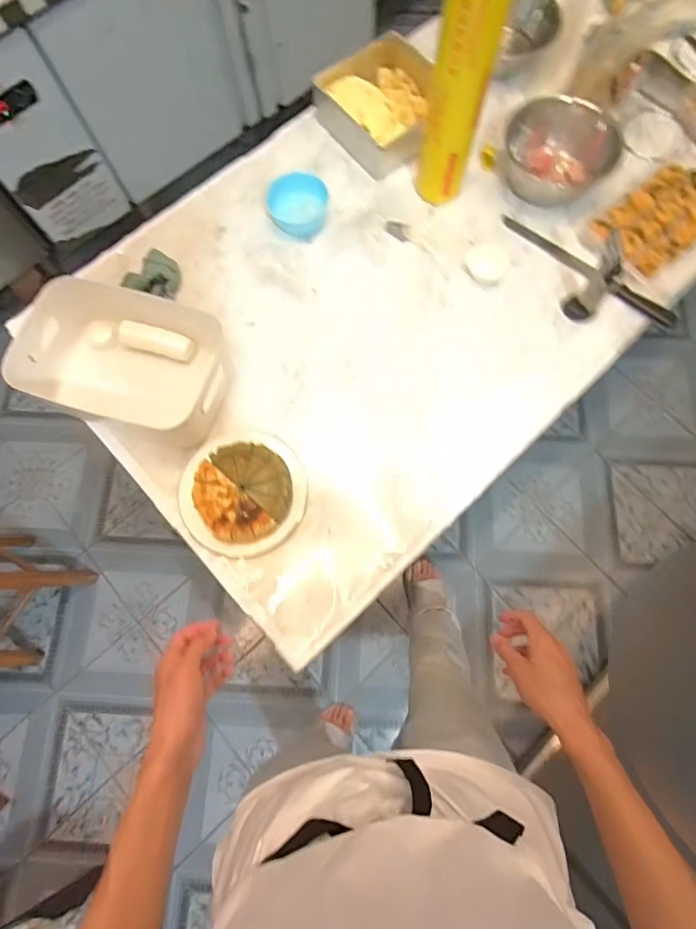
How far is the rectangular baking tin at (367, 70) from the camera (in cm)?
91.5
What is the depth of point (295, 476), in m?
0.70
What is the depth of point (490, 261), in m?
0.83
